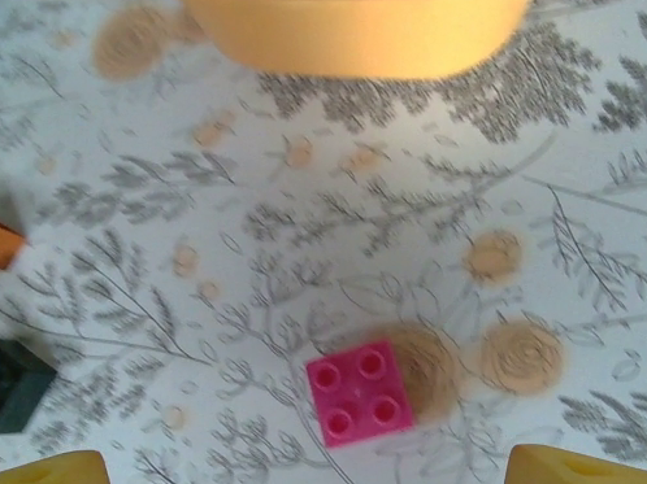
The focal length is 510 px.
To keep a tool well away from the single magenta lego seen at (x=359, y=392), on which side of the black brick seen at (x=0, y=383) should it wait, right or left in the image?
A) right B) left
B
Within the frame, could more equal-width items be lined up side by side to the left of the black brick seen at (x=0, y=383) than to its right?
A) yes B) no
B
